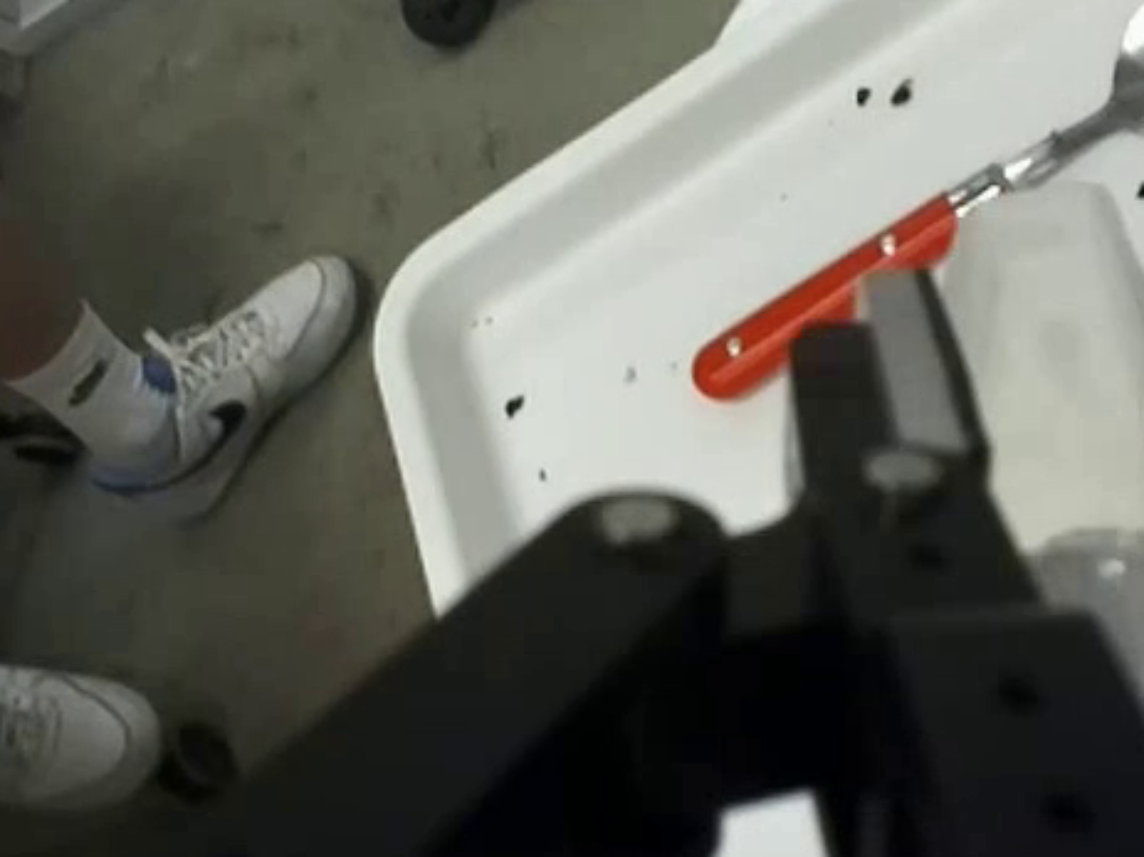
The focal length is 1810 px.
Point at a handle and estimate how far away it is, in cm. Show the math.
Position in the image: (737, 364)
Edges: (700, 386), (955, 216)
Span in the image = √((955 − 700)² + (386 − 216)²) = 306 px
True span ≈ 8.3 cm
Distance from the camera = focal length × true span / span in the image = 1810 × 8.3 / 306 = 49.1 cm
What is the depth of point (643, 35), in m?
1.69
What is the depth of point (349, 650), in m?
1.59
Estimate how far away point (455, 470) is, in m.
0.51
